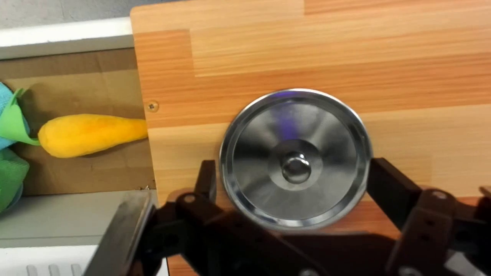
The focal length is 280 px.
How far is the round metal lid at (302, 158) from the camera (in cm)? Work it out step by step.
True span: about 9.9 cm
Edge pixels: (219, 161), (371, 157)
Span in the image = sqrt((371 - 219)^2 + (161 - 157)^2) = 152 px
Distance = focal length * true span / span in the image = 280 * 9.9 / 152 = 18.2 cm
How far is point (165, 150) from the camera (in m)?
0.193
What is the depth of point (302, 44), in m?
0.171
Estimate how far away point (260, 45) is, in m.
0.173
